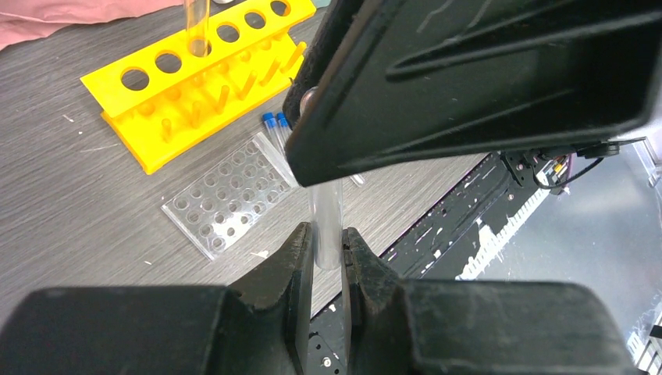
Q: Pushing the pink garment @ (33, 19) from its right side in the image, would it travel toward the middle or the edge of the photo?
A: the edge
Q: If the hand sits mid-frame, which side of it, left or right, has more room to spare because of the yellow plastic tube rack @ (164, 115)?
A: right
